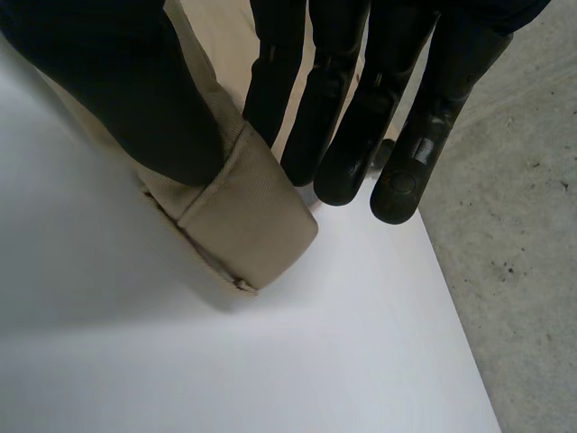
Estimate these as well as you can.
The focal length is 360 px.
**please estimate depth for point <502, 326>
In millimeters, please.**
430 mm

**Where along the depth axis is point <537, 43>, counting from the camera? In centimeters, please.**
46.1 cm

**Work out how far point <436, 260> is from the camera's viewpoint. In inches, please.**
19.1 in

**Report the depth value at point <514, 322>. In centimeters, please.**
42.3 cm

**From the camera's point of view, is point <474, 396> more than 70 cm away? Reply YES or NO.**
NO

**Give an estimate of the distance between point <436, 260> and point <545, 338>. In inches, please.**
5.7 in

